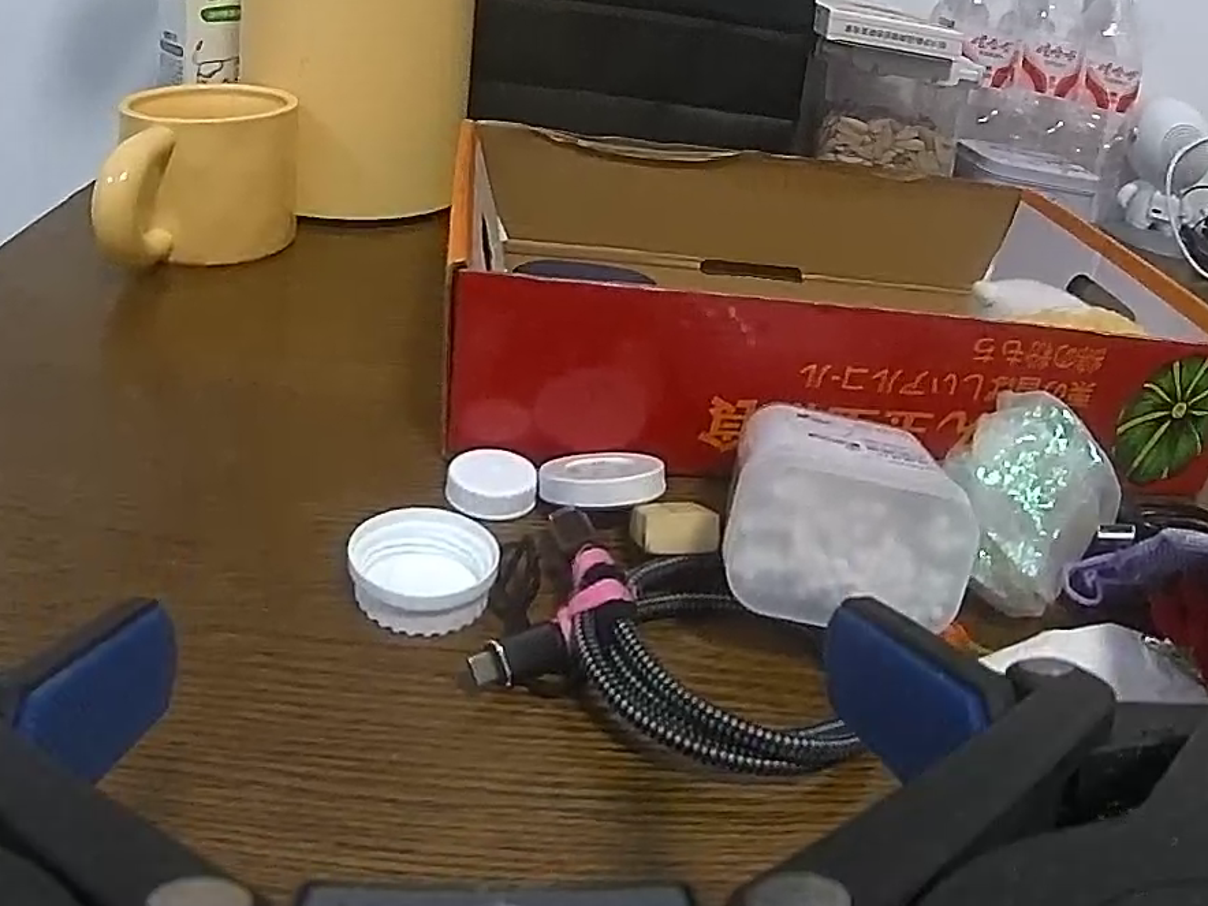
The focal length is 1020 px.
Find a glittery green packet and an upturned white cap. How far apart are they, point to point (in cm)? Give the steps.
Glittery green packet: at (1040, 502), depth ≈ 27.4 cm
Upturned white cap: at (420, 569), depth ≈ 26.9 cm
Gap in the image plane ≈ 18.4 cm
Depth gap = 27.4 − 26.9 = 0.5 cm
Total distance = √(gap in the image plane² + depth gap²) = √(18.4² + 0.5²) = 18.4 cm
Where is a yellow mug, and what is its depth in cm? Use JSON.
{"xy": [208, 172], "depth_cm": 48.1}
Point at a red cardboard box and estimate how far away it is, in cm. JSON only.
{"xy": [782, 373], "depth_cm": 33.1}
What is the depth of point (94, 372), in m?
0.390
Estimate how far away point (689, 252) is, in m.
0.552
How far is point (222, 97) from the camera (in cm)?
54.3
